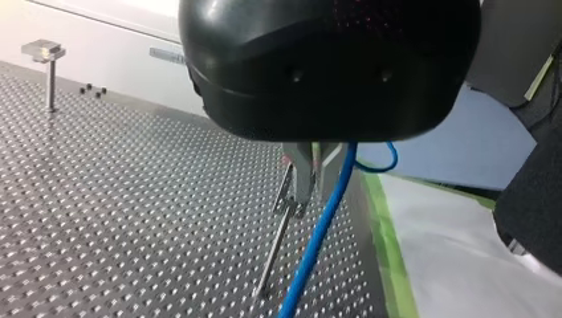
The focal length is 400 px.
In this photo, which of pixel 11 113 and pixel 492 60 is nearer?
pixel 11 113

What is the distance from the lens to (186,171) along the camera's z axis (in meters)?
0.621

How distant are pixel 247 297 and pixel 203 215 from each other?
0.480ft

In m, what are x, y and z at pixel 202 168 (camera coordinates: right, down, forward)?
(-0.133, -0.004, 0.643)

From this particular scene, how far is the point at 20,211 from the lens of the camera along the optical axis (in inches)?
17.49

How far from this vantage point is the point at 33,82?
74.3 cm

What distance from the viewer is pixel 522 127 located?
1.130 meters

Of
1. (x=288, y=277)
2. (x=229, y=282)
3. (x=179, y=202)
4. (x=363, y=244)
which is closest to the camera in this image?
(x=229, y=282)

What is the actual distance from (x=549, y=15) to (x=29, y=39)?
4.875ft

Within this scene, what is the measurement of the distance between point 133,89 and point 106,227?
0.914 m

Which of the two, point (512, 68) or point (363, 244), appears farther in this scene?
point (512, 68)

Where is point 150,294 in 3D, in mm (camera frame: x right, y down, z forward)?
(-133, 121, 397)

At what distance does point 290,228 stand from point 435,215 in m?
0.330

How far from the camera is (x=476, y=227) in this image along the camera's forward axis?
0.791 m

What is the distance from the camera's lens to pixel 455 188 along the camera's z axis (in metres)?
0.918

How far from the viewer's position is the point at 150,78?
1.260 meters

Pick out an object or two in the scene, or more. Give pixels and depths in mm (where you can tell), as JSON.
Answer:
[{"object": "blue cable", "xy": [318, 235]}, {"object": "thin post", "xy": [273, 255], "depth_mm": 421}]

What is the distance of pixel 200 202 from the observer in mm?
560
